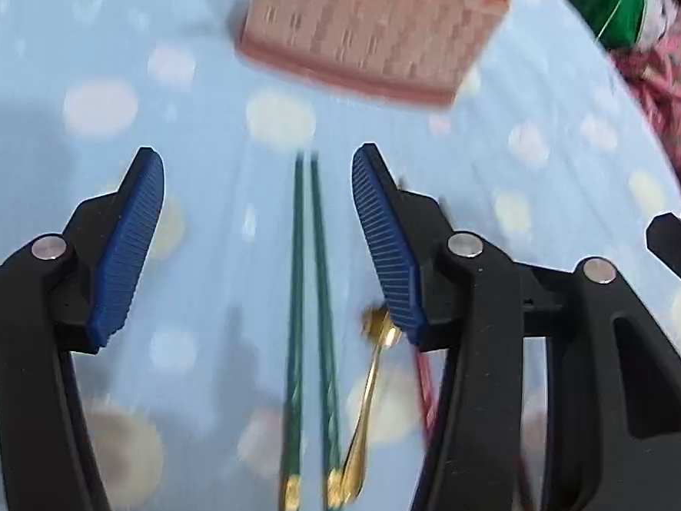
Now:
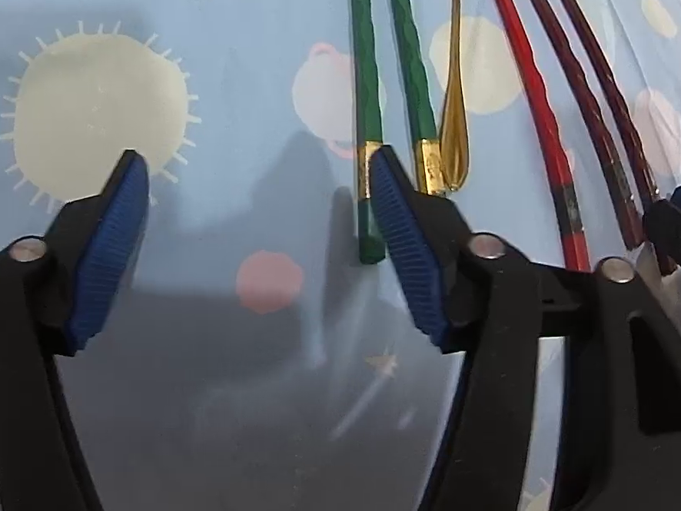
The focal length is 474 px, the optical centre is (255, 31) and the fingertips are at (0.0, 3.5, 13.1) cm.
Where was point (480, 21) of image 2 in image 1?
[393, 370]
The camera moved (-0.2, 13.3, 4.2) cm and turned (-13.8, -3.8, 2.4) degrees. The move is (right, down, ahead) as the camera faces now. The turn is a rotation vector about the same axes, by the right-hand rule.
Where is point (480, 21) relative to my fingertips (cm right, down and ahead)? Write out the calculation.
In image 1: (393, 370)
Lens distortion: too large to triangulate
Estimated depth ≈ 19.0 cm
Right of the camera ≈ 9.8 cm
Down from the camera ≈ -0.4 cm
From the fingertips = (right, down, depth) − fingertips = (9.8, -0.4, 19.0) − (0.0, 3.5, 13.1) = (9.8, -3.9, 5.9) cm
Between the fingers? no
